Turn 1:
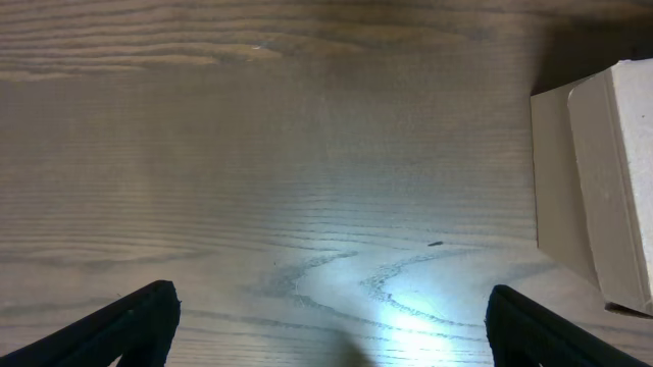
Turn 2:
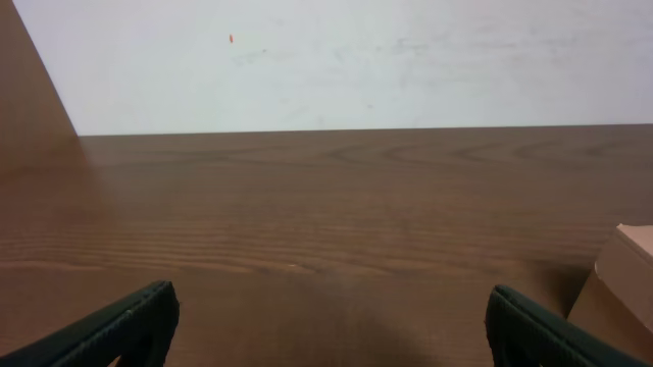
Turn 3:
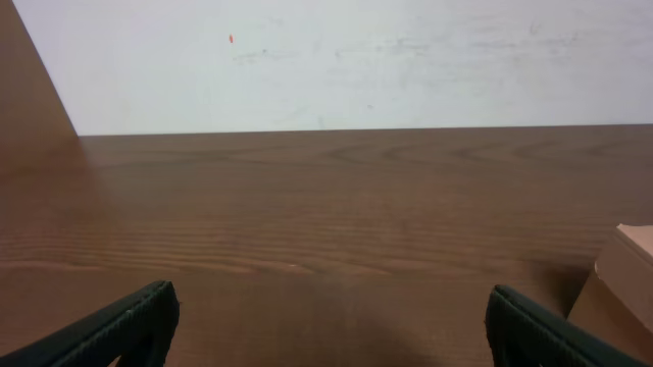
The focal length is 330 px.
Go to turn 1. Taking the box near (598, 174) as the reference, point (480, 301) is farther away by 4.2 inches.
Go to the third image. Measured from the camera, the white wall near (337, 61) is 21.3 inches away.
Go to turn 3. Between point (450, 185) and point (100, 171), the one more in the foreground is point (450, 185).
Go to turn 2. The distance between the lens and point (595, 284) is 9.2 inches.
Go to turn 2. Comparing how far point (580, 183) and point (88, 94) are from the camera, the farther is point (88, 94).
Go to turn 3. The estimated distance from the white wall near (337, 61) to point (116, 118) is 17.3 inches.
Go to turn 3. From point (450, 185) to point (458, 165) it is 2.3 inches.
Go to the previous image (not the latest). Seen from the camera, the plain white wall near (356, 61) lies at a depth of 21.2 inches.
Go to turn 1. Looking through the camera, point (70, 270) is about 14.0 inches away.
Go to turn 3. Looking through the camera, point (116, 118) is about 25.0 inches away.
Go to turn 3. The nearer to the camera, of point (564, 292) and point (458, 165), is point (564, 292).
